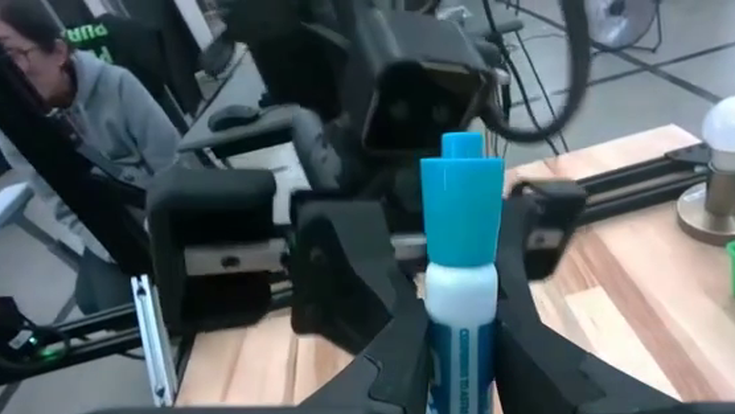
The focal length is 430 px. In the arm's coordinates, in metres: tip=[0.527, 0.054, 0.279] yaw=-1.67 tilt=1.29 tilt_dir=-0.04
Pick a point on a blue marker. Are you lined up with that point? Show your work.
Blue marker: pixel (462, 176)
Where the gripper would land if lowered vertically: (458, 313)
Offset right in the picture ~ 0.005 m
Offset up in the picture ~ 0.000 m
Picture right, in the arm's axes = (cos(yaw), sin(yaw)) = (cos(-1.67), sin(-1.67)) = (-0.099, -0.995)
Picture up, in the arm's axes = (-sin(yaw), cos(yaw)) = (0.995, -0.099)
Move = offset right * picture right + offset up * picture up = 0.005 * (-0.099, -0.995) + 0.000 * (0.995, -0.099) = (0.000, -0.005) m
Target = tip + move = (0.527, 0.054) + (0.000, -0.005) = (0.527, 0.049) m
Length of the move = sqrt(0.000**2 + (-0.005)**2) = 0.005 m
Lined up (within 0.02 m)? 0.005 < 0.02, so yes
